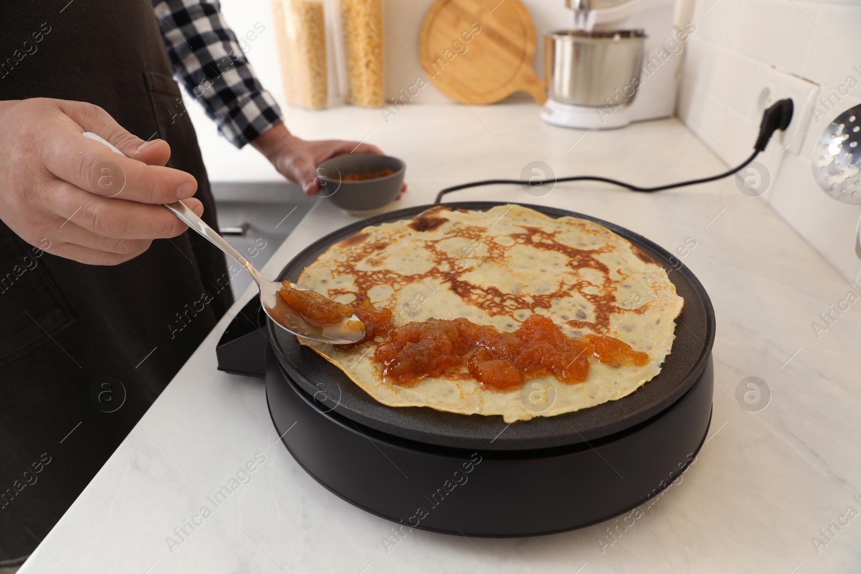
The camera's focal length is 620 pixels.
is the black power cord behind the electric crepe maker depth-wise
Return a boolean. True
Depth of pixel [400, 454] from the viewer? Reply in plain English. Close to 37.0 cm.
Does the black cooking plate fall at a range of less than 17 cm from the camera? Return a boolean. False
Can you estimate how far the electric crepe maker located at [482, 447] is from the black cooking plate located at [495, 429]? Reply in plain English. I'd say 1.5 cm.
